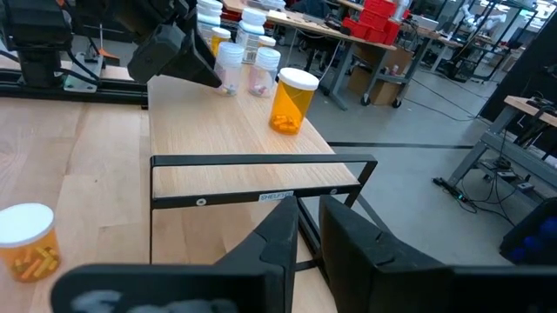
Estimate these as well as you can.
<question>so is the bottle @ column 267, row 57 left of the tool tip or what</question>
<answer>yes</answer>
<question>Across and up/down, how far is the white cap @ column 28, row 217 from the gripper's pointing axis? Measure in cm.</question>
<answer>left 23.7 cm, then down 8.3 cm</answer>
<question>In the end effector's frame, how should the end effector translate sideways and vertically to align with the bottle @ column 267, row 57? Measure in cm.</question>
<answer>left 2.7 cm, then up 4.9 cm</answer>
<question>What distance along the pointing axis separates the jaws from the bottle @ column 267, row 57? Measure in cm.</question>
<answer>29.9 cm</answer>
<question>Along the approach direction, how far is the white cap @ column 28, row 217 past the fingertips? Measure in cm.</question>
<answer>12.0 cm</answer>
